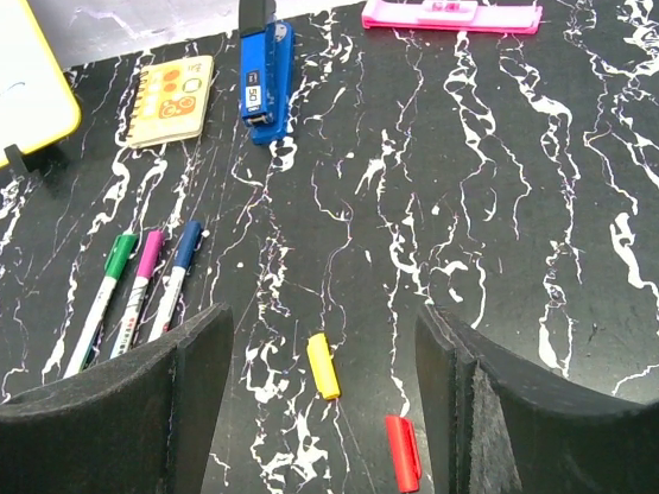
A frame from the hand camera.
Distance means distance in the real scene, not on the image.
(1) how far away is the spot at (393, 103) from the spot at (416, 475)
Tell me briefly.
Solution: Straight line: 288 mm.
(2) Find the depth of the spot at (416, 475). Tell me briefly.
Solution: The spot at (416, 475) sits about 258 mm away.
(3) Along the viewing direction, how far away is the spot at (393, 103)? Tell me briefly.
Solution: Roughly 399 mm from the viewpoint.
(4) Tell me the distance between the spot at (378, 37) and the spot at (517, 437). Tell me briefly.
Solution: About 440 mm apart.
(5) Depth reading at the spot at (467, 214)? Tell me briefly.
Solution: Roughly 330 mm from the viewpoint.
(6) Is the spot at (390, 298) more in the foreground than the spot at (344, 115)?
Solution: yes
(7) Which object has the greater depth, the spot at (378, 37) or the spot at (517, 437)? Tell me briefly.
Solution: Looks like the spot at (378, 37).
